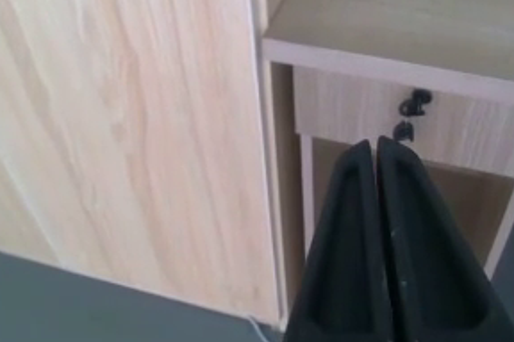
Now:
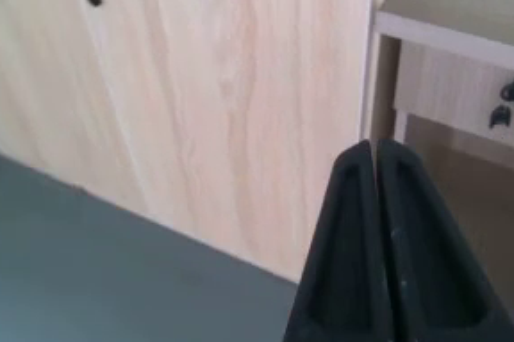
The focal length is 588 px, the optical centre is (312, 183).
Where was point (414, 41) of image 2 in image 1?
[306, 66]
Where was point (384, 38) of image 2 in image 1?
[274, 65]
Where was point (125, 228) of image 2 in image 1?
[38, 282]
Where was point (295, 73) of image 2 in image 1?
[188, 109]
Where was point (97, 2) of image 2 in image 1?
out of view
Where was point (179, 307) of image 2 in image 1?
out of view
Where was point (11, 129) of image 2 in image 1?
out of view
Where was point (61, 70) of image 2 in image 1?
out of view
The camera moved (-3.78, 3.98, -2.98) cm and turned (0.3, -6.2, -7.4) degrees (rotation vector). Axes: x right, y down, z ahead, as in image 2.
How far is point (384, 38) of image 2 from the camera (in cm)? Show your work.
Same point in image 1: (274, 65)
Lens distortion: small
Without the rotation = (274, 65) rotated by (-0.3, 6.2, 7.4) degrees = (353, 68)
Parallax in x = 353 − 384 = -31 px
Pixels from centre = 353 − 312 = 41 px
Depth = (focal length × move right − pixels from centre × move ahead) ÷ parallax = (588 × (-3.78) − 41 × (-2.98)) ÷ (-31) = (-2222.64 − (-122.18)) ÷ (-31) = -2100.46 ÷ (-31) = 67.8 cm
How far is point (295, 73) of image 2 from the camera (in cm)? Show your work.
Same point in image 1: (188, 109)
Lens distortion: small
Without the rotation = (188, 109) rotated by (-0.3, 6.2, 7.4) degrees = (263, 102)
Parallax in x = 263 − 295 = -32 px
Pixels from centre = 263 − 312 = -49 px
Depth = (focal length × move right − pixels from centre × move ahead) ÷ parallax = (588 × (-3.78) − (-49) × (-2.98)) ÷ (-32) = (-2222.64 − 146.02) ÷ (-32) = -2368.66 ÷ (-32) = 74.0 cm
